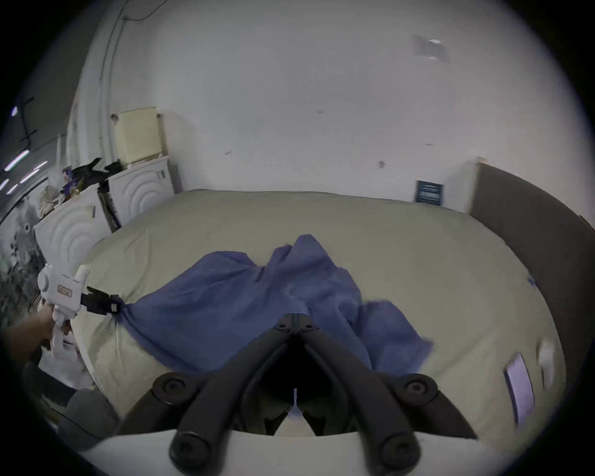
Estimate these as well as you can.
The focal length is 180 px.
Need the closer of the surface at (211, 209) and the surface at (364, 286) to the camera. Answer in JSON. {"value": "surface at (364, 286)"}
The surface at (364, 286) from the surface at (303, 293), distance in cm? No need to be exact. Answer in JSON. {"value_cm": 14}
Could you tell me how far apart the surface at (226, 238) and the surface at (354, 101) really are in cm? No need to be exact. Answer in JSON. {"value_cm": 90}
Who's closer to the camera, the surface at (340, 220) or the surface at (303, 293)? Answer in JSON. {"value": "surface at (303, 293)"}
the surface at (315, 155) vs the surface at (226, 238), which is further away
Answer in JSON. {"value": "surface at (315, 155)"}
